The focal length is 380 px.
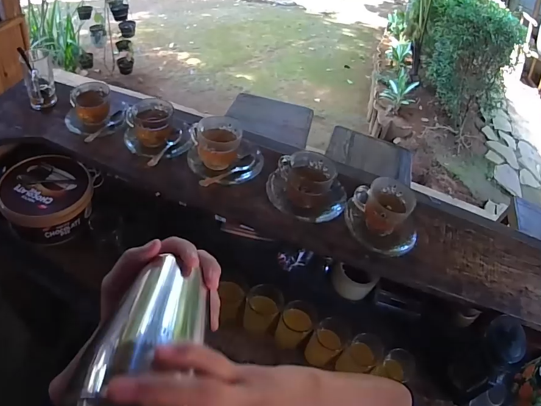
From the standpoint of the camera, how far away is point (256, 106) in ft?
4.53

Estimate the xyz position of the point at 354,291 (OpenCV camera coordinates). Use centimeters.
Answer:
(16.7, 17.0, 69.7)

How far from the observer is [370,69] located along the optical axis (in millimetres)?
4353

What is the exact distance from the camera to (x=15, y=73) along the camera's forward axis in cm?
133.4

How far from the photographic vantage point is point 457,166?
2676 millimetres

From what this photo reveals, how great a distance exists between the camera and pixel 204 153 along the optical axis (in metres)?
0.64

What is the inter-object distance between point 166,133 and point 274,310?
38.2cm

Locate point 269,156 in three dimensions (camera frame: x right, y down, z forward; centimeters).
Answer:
(-0.1, -8.7, 70.5)

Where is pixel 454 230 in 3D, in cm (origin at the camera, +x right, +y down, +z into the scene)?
(36.2, 6.1, 66.6)

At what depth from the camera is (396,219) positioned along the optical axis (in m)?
0.58

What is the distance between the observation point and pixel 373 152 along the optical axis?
4.226 ft

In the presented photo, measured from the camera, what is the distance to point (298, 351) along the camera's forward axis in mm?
624

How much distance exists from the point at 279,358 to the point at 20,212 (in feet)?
1.77

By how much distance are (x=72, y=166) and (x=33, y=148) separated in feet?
0.35

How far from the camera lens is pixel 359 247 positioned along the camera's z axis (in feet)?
1.95
